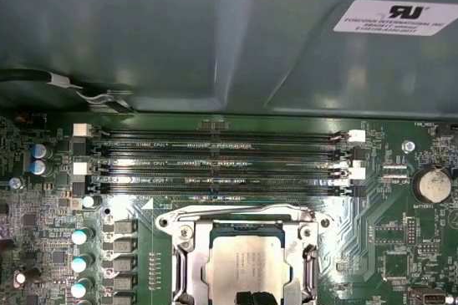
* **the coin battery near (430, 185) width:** 2.3 cm.
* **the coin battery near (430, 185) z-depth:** 19.6 cm.
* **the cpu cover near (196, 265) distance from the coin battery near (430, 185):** 14.5 cm.
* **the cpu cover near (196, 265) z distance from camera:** 18.4 cm.
